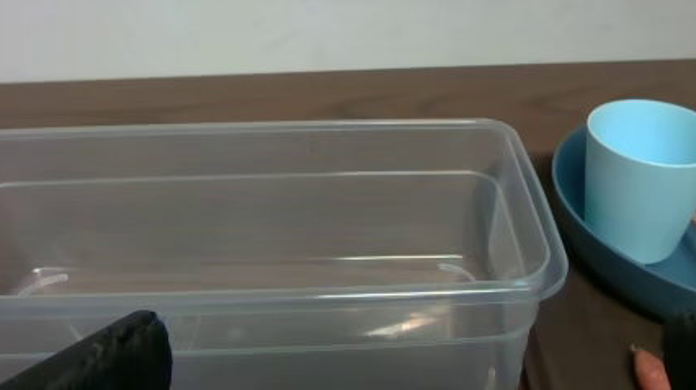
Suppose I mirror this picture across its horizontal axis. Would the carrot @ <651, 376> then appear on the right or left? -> right
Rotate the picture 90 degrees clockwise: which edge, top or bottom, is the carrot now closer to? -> bottom
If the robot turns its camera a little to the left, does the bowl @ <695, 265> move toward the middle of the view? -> no
